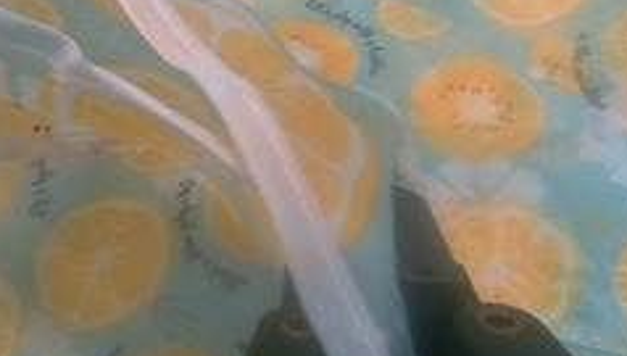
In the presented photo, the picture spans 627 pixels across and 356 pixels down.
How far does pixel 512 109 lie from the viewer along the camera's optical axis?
219 millimetres

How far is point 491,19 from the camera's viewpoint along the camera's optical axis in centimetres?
24.2

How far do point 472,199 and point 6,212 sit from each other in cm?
17.3

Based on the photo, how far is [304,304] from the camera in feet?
0.253

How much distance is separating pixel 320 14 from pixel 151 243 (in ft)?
0.409

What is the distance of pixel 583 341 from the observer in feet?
0.565

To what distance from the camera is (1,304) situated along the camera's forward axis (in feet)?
0.658

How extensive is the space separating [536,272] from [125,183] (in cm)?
15.1

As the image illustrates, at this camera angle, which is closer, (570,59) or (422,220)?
(422,220)

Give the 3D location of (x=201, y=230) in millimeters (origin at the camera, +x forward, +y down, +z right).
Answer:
(208, 19, -41)

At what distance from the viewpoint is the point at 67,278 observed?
0.668ft

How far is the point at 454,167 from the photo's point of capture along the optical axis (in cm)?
20.9

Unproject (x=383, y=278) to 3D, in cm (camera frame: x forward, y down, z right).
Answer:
(8.2, 1.5, 1.0)

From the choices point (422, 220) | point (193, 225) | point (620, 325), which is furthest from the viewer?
point (193, 225)

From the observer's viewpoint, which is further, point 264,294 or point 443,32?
point 443,32

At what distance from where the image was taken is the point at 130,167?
220 millimetres

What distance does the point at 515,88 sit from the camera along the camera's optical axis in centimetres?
22.3

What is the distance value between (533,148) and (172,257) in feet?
0.448

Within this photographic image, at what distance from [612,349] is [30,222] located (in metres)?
0.204

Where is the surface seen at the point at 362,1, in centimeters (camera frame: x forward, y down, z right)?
(25.7, -7.8, 2.2)

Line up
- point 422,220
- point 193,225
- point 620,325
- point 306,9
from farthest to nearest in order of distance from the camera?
point 306,9
point 193,225
point 620,325
point 422,220

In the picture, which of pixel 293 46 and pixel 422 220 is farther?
pixel 293 46

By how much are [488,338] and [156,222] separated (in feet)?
0.536
